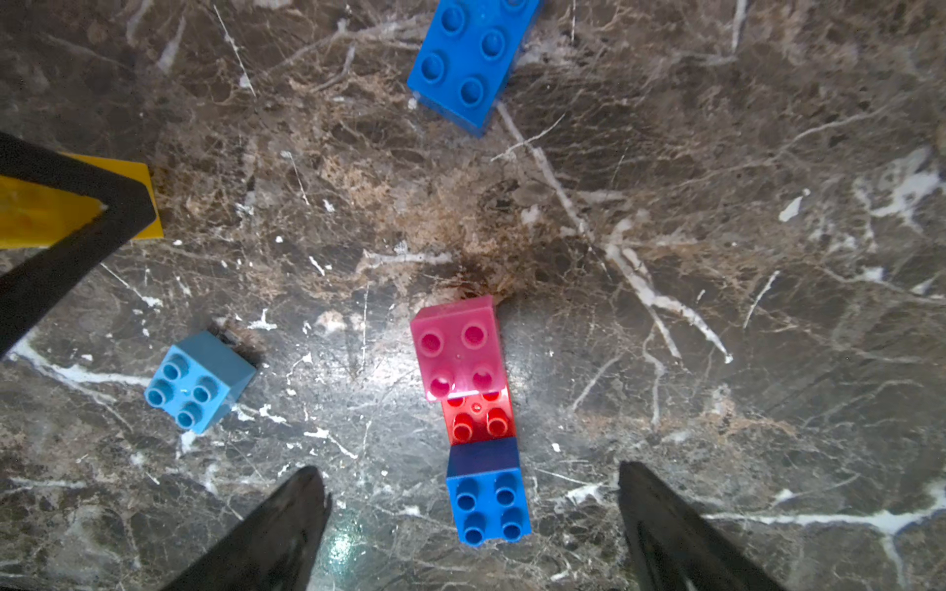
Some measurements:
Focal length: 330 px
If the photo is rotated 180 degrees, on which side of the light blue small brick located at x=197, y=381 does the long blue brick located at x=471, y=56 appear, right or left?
left
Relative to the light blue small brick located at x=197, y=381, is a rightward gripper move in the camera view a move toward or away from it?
away from
